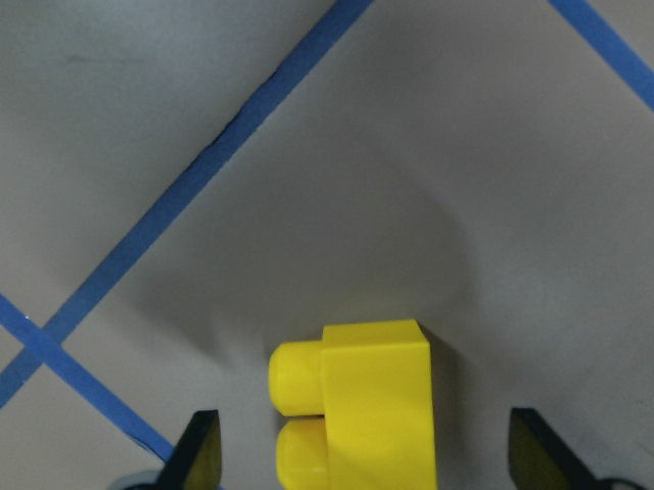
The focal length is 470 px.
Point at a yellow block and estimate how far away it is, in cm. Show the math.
Pixel: (364, 377)
Edges: (280, 411), (432, 404)
Span in the image = √((432 − 280)² + (411 − 404)²) = 152 px
Physical span ≈ 5.3 cm
Distance from the camera = focal length × physical span / span in the image = 470 × 5.3 / 152 = 16.4 cm
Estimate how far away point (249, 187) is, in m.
0.170
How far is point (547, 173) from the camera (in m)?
0.170
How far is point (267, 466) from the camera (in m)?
0.185
